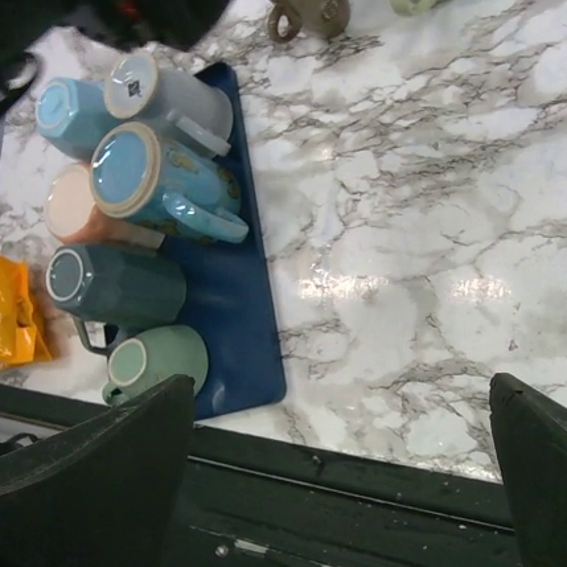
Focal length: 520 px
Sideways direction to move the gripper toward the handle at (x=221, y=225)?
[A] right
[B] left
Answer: [B]
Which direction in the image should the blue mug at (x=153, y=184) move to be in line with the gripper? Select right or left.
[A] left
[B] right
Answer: [B]
